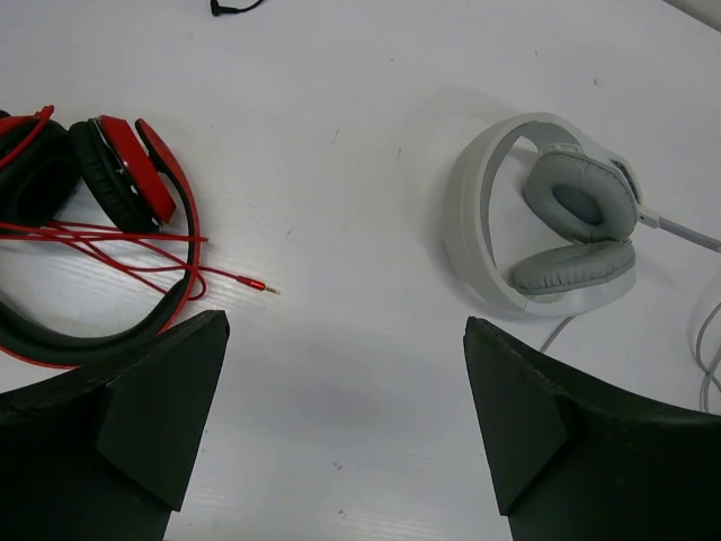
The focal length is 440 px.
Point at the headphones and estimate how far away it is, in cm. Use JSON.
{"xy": [581, 188], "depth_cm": 40.2}
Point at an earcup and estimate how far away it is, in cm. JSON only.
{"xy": [579, 265], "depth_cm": 37.4}
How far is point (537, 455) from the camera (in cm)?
8.9
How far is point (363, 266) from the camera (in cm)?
41.4
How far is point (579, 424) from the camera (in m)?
0.074
